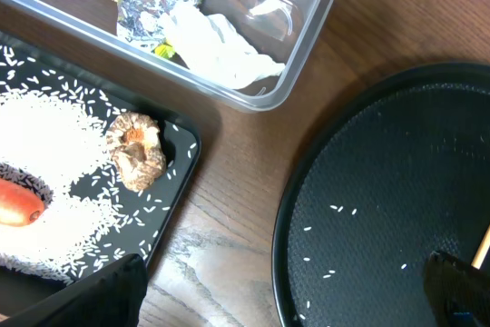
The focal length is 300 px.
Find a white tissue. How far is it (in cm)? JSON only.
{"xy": [222, 59], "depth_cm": 24.5}
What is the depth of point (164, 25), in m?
0.23
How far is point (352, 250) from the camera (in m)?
0.28
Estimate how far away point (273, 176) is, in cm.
27.5
